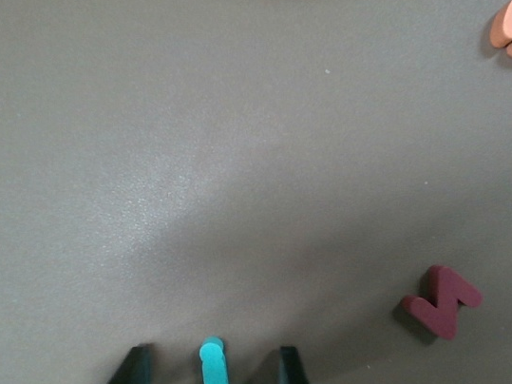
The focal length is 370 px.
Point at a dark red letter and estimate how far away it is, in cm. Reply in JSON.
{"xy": [444, 301], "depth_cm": 15.0}
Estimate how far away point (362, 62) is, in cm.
15.5
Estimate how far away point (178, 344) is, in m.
0.156
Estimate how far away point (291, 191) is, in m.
0.156
